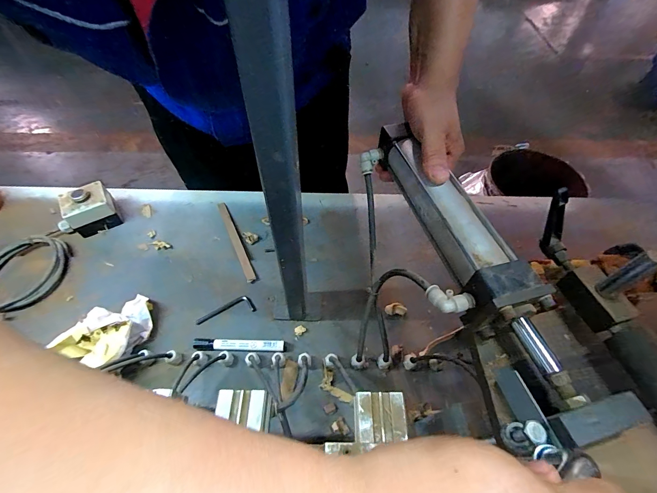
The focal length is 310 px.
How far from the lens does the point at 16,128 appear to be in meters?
1.646

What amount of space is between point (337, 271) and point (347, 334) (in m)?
0.129

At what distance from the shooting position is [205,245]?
0.608m

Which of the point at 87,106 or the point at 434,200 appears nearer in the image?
the point at 434,200

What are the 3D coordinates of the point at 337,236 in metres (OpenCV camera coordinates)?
(0.018, -0.020, 0.638)

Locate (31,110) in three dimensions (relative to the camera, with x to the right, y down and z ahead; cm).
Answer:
(-164.9, -75.7, 174.0)

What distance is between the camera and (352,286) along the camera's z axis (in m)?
0.578

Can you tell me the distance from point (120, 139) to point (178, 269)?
4.371 ft

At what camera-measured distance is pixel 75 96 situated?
1.505 meters

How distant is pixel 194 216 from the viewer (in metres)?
0.660

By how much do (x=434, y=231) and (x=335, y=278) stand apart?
0.935 ft

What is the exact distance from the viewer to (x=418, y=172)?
1.127ft

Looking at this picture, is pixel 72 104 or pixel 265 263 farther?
pixel 72 104

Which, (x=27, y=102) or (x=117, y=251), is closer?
(x=117, y=251)

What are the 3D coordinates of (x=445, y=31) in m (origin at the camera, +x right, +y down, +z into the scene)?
(0.123, -0.226, 0.329)

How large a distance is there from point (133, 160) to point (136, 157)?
0.022m

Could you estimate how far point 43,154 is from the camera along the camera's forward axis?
4.995 feet

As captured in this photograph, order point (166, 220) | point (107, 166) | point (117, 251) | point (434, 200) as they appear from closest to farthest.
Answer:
point (434, 200) → point (117, 251) → point (166, 220) → point (107, 166)

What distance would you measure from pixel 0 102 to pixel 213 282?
2.130 metres

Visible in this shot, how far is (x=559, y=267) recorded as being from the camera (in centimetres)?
29.0

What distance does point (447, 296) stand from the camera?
0.922 feet

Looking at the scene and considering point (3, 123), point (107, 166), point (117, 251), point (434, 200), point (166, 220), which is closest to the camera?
point (434, 200)

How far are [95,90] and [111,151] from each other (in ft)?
1.107
